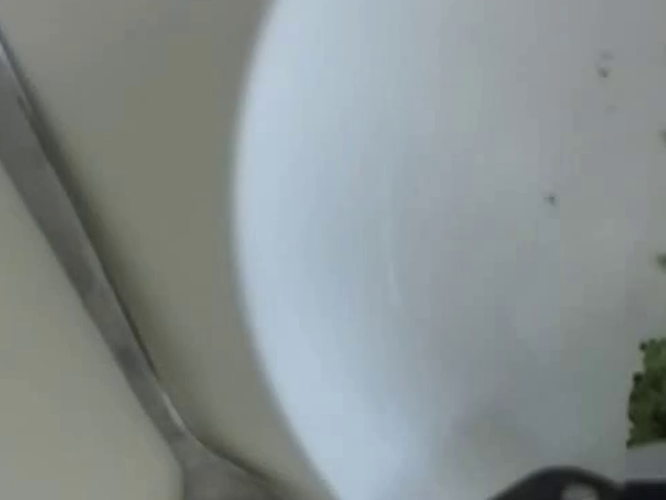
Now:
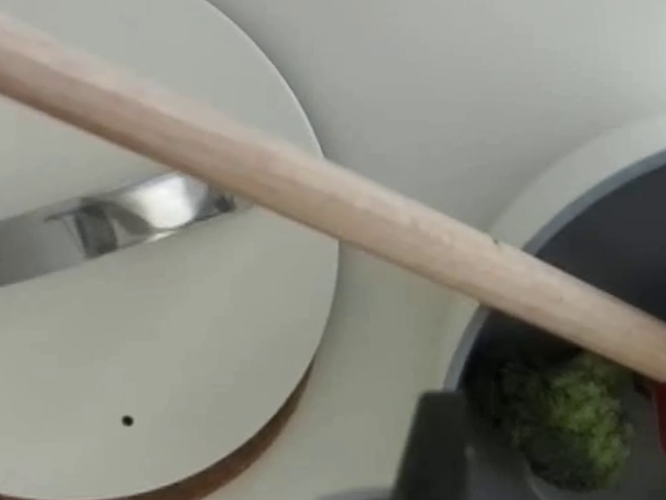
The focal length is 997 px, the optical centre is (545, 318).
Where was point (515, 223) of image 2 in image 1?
out of view
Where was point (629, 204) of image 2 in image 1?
out of view
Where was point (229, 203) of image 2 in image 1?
out of view
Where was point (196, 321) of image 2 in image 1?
out of view
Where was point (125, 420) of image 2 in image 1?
out of view
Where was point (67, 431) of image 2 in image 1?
out of view
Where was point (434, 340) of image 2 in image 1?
out of view
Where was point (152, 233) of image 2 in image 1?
out of view
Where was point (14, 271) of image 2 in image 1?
out of view
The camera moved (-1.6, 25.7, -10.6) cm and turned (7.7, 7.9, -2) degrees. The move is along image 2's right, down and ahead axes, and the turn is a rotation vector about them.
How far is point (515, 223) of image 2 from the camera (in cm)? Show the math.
Same point in image 1: out of view, so can't triangulate
Depth ~ 31.5 cm
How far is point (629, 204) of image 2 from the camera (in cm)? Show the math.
Same point in image 1: out of view, so can't triangulate
Depth ~ 38.0 cm
